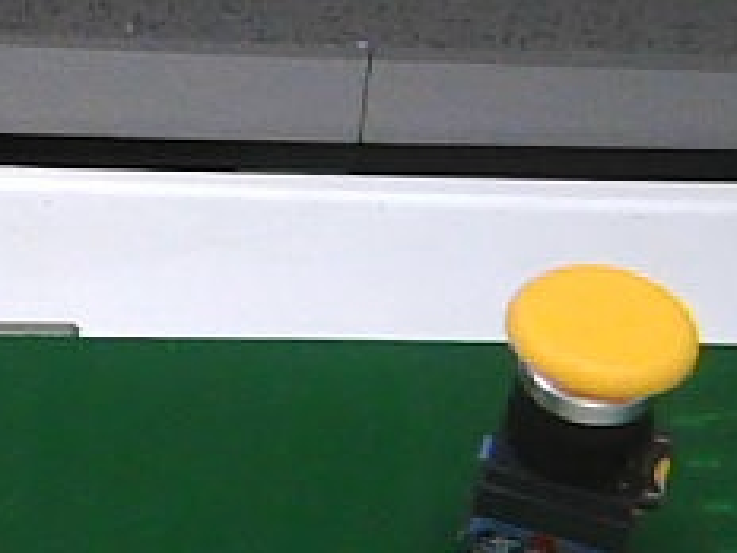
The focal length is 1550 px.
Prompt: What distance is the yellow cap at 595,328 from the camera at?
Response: about 0.311 meters

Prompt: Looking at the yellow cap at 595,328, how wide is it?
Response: about 0.037 meters

